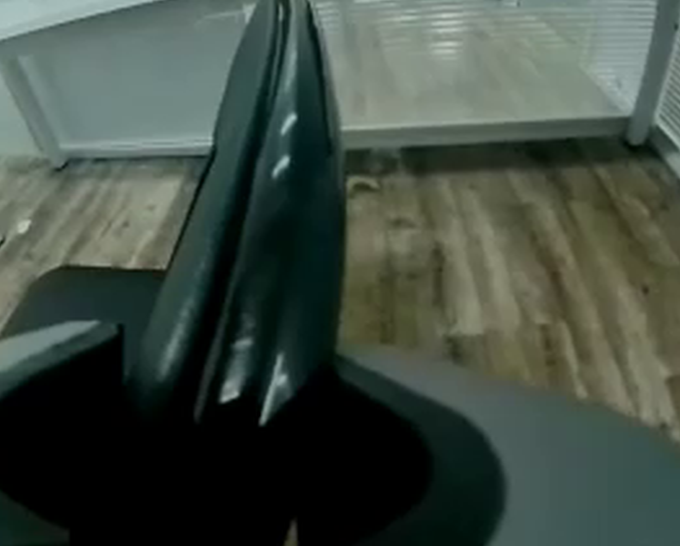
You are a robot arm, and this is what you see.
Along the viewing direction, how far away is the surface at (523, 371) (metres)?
0.877
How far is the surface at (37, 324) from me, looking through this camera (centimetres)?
46.8
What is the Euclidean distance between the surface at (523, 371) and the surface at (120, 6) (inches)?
40.7
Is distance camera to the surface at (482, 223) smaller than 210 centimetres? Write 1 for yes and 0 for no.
1
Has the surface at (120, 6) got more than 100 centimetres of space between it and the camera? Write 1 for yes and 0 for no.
0
